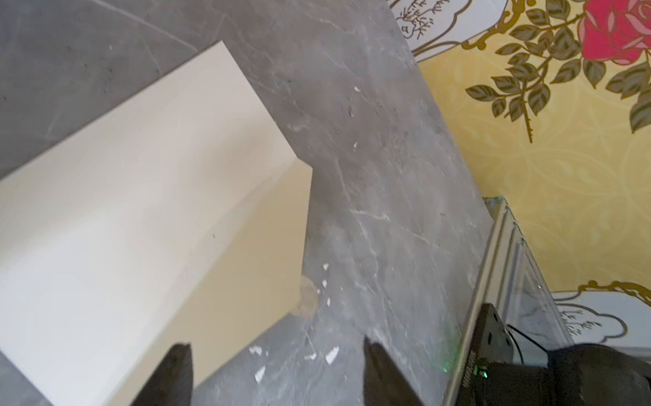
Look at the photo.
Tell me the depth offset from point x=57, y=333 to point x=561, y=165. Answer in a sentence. That's about 45.3 cm.
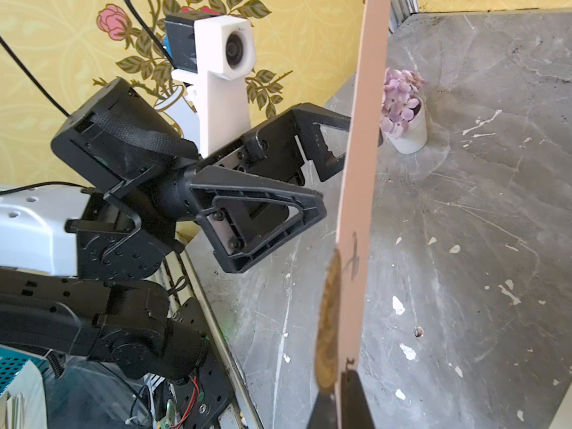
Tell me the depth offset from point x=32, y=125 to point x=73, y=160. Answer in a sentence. That's about -30.6 cm.
